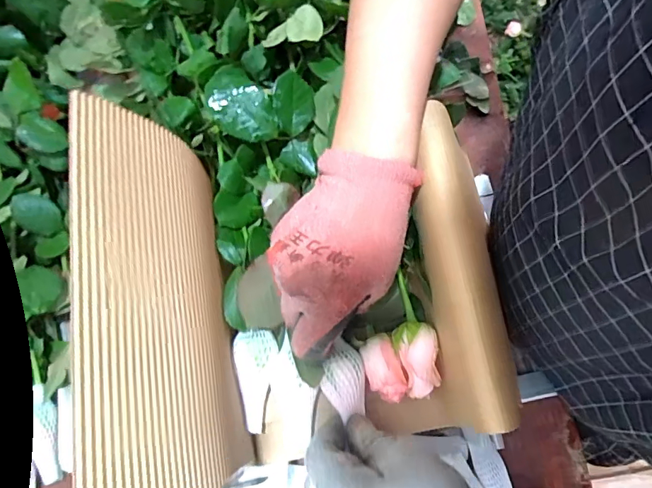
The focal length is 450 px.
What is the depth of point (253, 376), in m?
0.304
